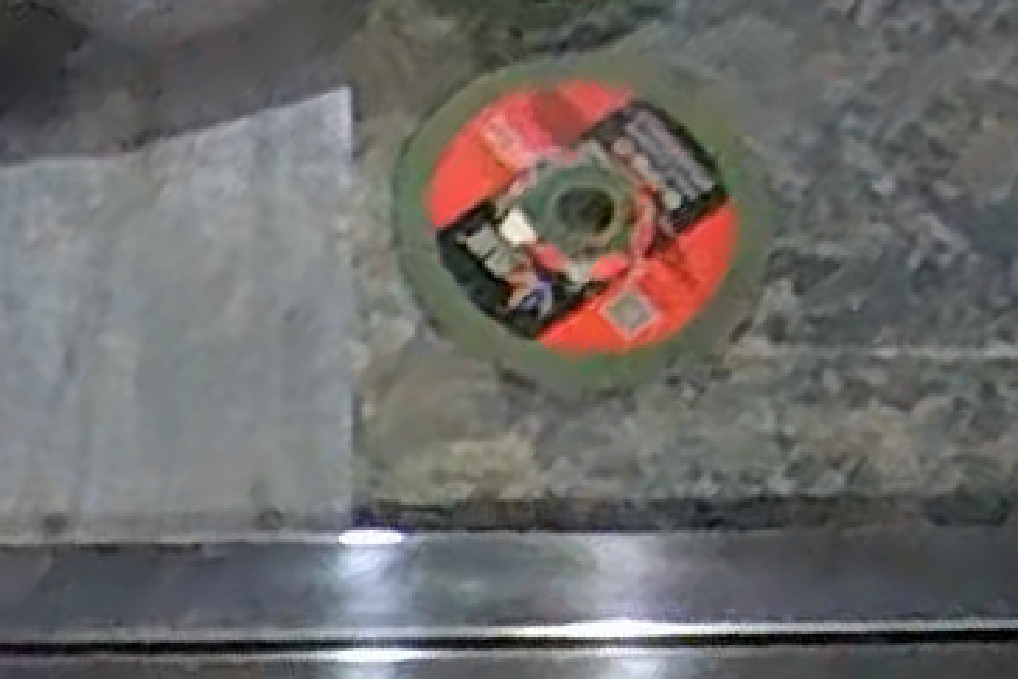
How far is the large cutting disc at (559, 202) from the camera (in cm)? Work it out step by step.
Edge pixels: (394, 224), (774, 224)
Physical span: about 10.3 cm
Span in the image = 774 - 394 = 380 px
Focal length: about 2070 px
Depth = focal length * physical span / span in the image = 2070 * 10.3 / 380 = 56.1 cm
